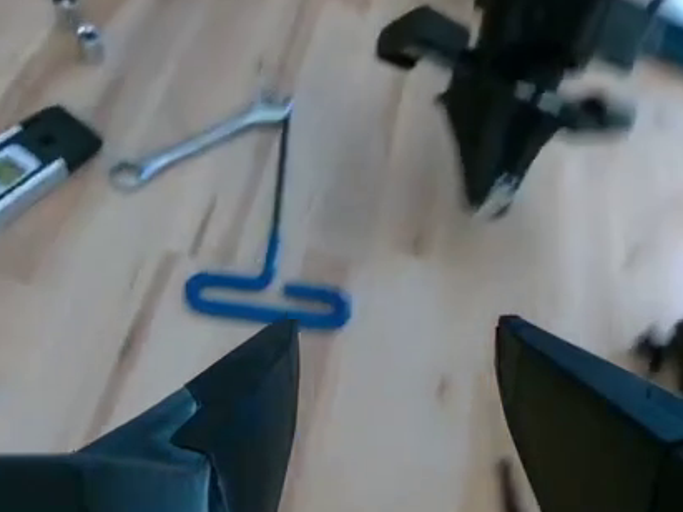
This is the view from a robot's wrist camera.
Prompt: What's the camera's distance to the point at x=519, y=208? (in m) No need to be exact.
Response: 0.44 meters

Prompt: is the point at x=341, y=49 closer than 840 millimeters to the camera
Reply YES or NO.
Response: YES

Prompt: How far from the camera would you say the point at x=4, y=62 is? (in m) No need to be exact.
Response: 0.36 meters

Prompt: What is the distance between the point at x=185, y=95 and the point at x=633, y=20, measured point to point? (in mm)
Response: 294 millimeters

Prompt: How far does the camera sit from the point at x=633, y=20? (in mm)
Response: 280 millimeters

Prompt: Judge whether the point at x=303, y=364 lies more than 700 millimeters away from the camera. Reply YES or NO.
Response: NO

